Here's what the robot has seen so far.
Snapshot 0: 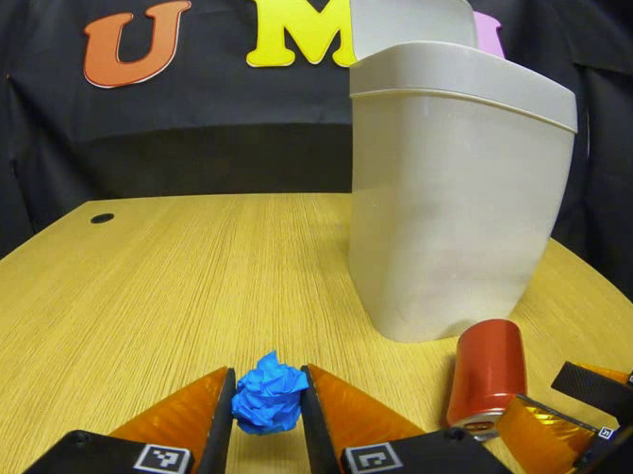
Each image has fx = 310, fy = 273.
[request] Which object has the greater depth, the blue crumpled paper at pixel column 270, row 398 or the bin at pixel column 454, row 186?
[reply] the bin
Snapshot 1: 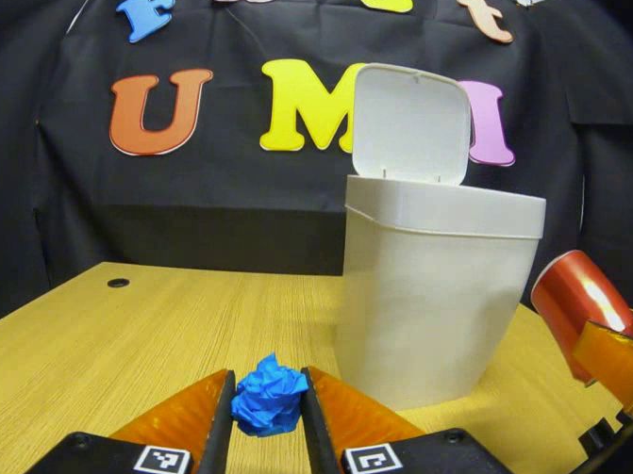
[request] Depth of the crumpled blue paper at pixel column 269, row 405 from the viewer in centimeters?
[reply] 11.3 cm
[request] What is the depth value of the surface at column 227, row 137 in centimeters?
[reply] 68.0 cm
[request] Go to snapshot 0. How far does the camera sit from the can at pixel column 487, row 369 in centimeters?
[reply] 17.0 cm
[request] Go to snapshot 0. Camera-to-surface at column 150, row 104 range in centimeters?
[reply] 54.0 cm
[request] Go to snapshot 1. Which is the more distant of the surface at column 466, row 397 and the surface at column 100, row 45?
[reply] the surface at column 100, row 45
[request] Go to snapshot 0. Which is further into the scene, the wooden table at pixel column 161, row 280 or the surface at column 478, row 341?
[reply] the wooden table at pixel column 161, row 280
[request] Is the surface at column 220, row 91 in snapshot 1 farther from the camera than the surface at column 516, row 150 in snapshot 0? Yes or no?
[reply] yes
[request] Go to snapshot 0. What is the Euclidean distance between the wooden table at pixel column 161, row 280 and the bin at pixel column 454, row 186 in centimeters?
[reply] 33.1 cm
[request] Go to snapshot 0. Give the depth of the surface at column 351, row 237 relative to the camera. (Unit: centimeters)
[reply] 36.1 cm
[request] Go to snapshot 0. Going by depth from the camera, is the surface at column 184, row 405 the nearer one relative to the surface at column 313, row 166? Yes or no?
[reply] yes
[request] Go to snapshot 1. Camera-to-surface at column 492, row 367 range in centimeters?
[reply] 36.3 cm
